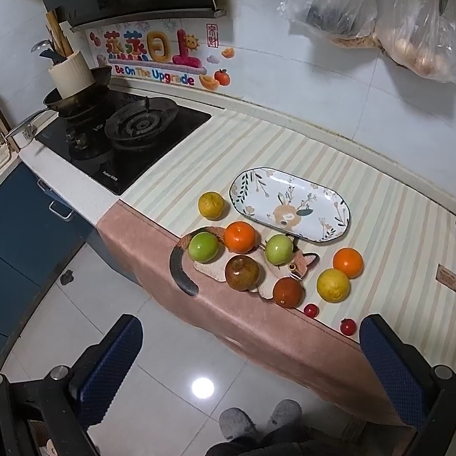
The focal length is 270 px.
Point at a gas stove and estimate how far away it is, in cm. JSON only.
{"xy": [127, 135], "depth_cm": 72.3}
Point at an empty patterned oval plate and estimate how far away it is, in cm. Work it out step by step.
Position in the image: (289, 205)
Edge pixels: (231, 184), (349, 225)
Apparent size = √((349 − 231)² + (225 − 184)²) = 125 px
Actual size ≈ 28.7 cm
Distance from the camera = focal length × actual size / apparent size = 270 × 28.7 / 125 = 62.0 cm
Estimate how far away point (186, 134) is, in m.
0.749
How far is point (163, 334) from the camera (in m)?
1.198
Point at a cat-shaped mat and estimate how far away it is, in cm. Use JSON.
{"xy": [213, 269], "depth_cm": 52.9}
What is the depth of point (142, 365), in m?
1.112
